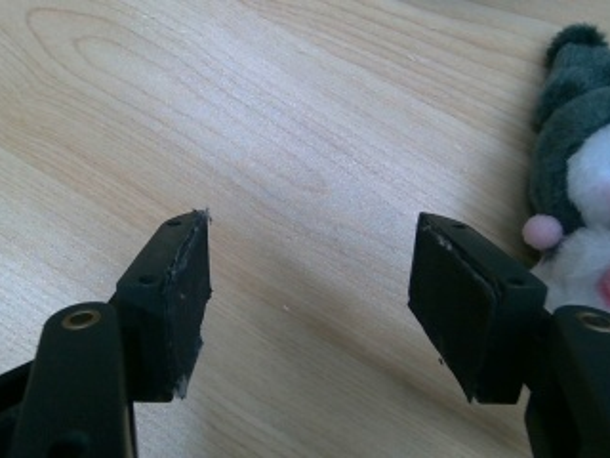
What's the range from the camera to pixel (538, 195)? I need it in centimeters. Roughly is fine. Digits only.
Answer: 13
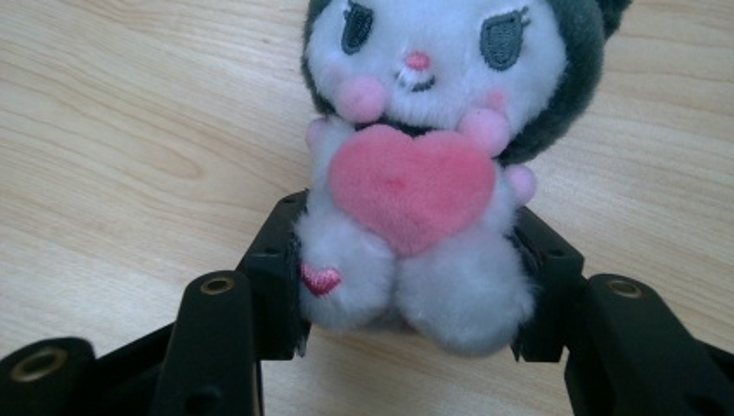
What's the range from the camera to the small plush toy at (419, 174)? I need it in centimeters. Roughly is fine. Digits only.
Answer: 6
